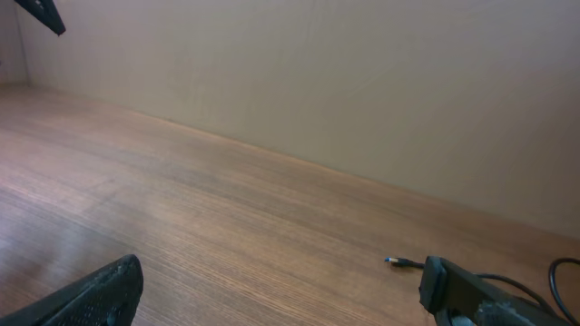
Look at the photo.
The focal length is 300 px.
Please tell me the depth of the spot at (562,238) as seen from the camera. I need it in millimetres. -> About 535 mm.
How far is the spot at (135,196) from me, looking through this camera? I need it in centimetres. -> About 43.4 cm.
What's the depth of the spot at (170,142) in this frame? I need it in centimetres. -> About 63.1 cm.
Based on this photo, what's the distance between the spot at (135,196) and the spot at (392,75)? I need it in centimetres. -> About 48.3 cm.
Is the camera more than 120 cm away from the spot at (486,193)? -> No.
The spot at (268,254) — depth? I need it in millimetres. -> About 372 mm.
